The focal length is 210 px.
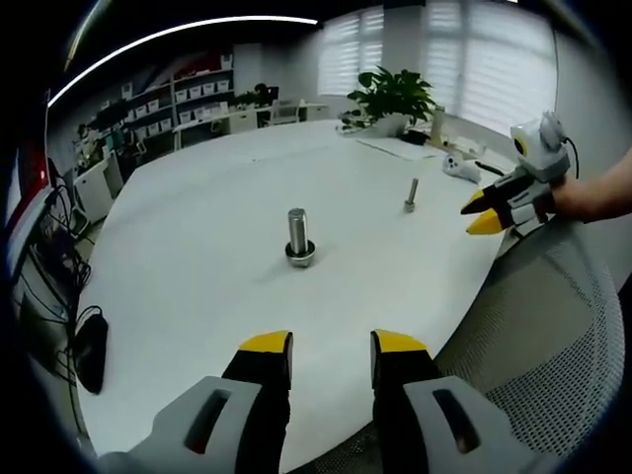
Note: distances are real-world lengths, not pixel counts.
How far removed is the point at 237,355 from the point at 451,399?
0.309ft

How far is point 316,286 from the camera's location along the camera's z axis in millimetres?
227

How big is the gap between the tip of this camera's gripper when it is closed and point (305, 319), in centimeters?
7.8

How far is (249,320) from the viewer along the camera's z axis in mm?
189

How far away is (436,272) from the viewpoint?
0.798ft

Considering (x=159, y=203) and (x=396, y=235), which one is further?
(x=159, y=203)

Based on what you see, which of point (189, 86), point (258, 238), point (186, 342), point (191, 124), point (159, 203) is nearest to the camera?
point (186, 342)

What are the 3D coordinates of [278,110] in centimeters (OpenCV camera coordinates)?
(-83.5, -221.5, 298.9)

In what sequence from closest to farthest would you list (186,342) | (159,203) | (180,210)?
(186,342)
(180,210)
(159,203)

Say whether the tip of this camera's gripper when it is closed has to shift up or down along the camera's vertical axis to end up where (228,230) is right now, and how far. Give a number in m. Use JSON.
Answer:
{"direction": "up", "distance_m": 0.066}

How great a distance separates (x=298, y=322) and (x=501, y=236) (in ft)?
1.303

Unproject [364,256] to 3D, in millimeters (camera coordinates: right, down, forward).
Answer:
(47, 20, 265)

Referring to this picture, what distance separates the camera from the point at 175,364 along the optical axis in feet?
0.449

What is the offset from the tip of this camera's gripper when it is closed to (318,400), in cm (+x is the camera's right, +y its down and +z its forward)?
(-0.5, 7.9, 1.0)

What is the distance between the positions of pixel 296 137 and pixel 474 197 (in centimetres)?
72.6

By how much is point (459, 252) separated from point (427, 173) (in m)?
0.336

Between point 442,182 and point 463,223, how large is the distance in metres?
0.200

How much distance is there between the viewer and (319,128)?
3.112 ft

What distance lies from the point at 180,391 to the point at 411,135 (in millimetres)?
1083

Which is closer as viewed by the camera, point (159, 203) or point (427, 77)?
point (159, 203)

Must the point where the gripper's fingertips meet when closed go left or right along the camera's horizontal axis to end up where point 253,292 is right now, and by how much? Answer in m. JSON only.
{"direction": "left", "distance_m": 0.080}

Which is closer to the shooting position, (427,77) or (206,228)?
(206,228)

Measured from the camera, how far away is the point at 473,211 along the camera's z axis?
250 mm

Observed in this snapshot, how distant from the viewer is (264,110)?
2846mm

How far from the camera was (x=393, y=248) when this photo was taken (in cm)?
27.8

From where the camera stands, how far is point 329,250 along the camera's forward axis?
0.893 feet

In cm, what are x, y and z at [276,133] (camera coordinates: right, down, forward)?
(-23.7, -49.4, 85.9)
